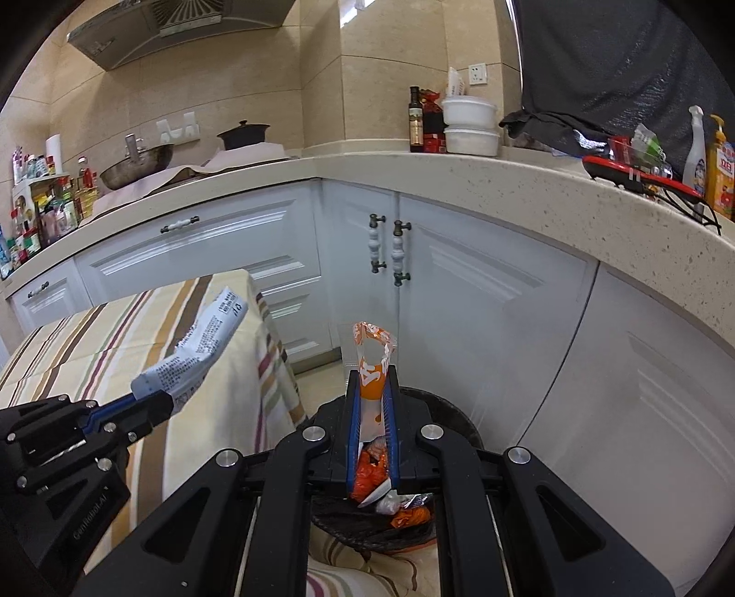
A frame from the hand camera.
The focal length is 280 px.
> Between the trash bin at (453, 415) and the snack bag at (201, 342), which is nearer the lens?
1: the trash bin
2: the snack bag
2: the snack bag
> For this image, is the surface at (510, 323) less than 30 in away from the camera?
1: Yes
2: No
1: Yes
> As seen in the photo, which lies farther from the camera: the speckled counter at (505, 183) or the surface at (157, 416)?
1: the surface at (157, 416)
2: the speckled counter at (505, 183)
2: the speckled counter at (505, 183)
